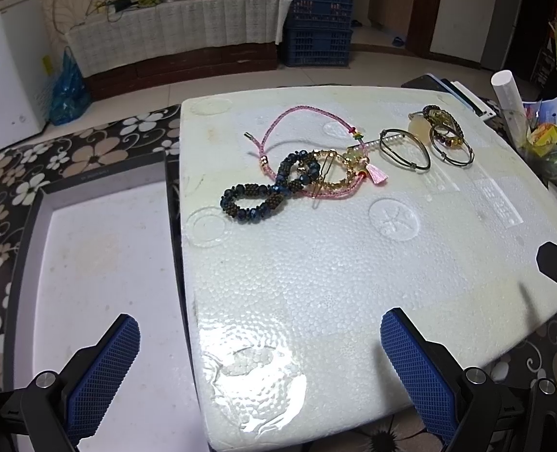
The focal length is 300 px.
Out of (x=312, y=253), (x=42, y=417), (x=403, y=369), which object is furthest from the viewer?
(x=312, y=253)

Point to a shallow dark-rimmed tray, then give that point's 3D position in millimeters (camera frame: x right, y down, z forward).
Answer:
(29, 222), at (-266, -5, 238)

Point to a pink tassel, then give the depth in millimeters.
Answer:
(375, 175), 195 millimeters

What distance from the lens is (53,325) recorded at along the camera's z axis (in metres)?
0.204

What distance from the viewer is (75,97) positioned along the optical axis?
127.7cm

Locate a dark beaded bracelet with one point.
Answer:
(266, 196)

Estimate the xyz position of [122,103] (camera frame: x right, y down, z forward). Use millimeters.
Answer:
(-833, -673, 1350)

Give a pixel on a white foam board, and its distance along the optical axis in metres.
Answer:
(358, 280), 0.149 metres

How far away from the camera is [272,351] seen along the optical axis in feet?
0.409

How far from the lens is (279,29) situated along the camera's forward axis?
137.4 centimetres

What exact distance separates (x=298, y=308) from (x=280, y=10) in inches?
64.45

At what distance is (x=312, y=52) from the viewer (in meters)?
1.589

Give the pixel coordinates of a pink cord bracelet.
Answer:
[285,126]

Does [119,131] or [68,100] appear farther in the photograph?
[68,100]

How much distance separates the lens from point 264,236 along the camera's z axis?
0.164 metres

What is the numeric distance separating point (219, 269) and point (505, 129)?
0.576 meters

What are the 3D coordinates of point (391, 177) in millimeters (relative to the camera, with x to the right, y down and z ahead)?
(81, -34, 200)

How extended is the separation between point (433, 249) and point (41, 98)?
1.889 m

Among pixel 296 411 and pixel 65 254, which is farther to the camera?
pixel 65 254

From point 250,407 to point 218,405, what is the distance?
0.013 meters

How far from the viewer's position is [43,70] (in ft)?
3.765

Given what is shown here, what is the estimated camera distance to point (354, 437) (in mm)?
172
